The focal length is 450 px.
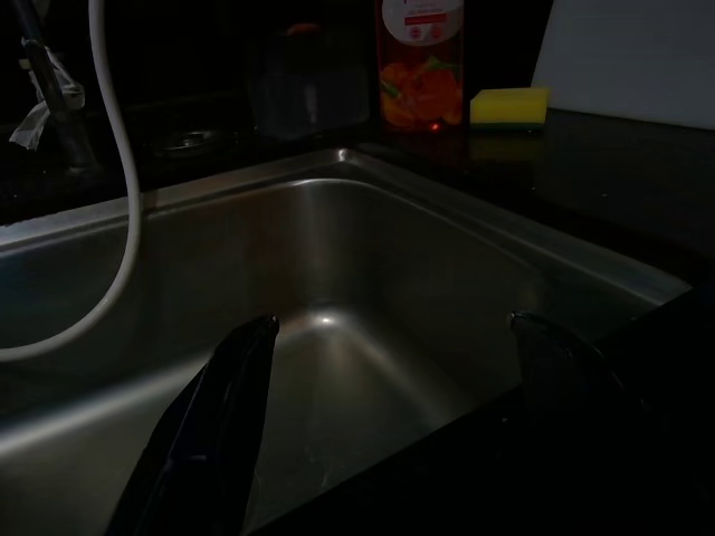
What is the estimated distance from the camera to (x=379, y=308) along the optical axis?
1.565 feet

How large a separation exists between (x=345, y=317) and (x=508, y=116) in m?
0.270

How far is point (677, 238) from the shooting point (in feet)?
0.816

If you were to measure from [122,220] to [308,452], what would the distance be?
0.268 m

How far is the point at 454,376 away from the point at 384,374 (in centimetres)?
7.8

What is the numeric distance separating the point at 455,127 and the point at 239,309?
29.7 cm

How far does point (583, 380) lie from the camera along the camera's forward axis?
81mm

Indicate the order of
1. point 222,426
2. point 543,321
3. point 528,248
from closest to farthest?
1. point 222,426
2. point 543,321
3. point 528,248

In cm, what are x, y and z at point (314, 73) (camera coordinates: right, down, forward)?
(-4.3, -19.9, 47.3)

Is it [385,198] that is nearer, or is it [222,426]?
[222,426]

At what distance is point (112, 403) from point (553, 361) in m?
0.449

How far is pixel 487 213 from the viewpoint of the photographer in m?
0.324

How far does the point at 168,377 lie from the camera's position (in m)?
0.455

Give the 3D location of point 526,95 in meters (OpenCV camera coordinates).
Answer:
(0.170, -0.166, 0.445)

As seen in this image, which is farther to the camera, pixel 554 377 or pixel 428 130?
pixel 428 130

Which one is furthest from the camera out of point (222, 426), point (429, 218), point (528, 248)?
point (429, 218)

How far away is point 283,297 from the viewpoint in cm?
50.0

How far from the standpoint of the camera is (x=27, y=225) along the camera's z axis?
38.5 centimetres

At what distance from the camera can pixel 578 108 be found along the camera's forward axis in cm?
48.2

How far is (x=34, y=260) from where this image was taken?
38.5cm

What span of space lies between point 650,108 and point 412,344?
32.1cm

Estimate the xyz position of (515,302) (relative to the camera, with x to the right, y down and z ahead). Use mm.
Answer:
(107, 27, 300)
